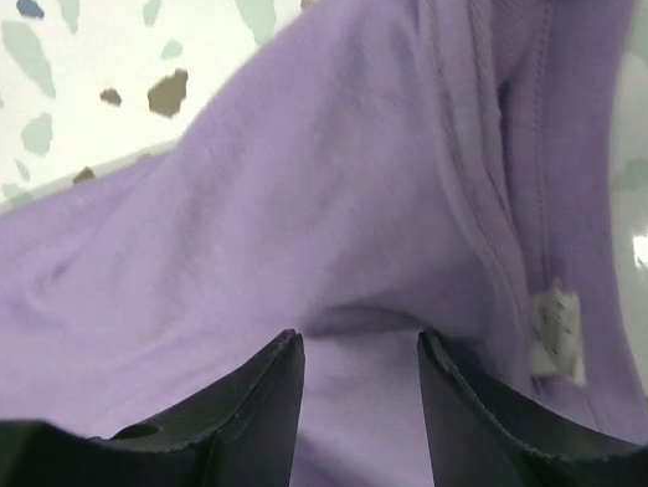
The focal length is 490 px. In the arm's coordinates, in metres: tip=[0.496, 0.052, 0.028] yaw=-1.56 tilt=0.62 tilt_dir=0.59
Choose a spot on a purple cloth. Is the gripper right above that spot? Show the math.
Purple cloth: pixel (394, 175)
Going straight down, the gripper lands at: (366, 332)
Offset right in the image ≈ 0.010 m
Offset up in the image ≈ 0.050 m
Image right, in the arm's axes = (cos(yaw), sin(yaw)) = (cos(-1.56), sin(-1.56)) = (0.011, -1.000)
Image up, in the arm's axes = (-sin(yaw), cos(yaw)) = (1.000, 0.011)
Move = offset right × image right + offset up × image up = 0.010 × (0.011, -1.000) + 0.050 × (1.000, 0.011) = (0.050, -0.009) m
Goal = tip + move = (0.496, 0.052) + (0.050, -0.009) = (0.546, 0.043) m
Length of the move = √(0.050² + (-0.009)²) = 0.051 m
Lined up (within 0.02 m)? 0.051 ≥ 0.02, so no
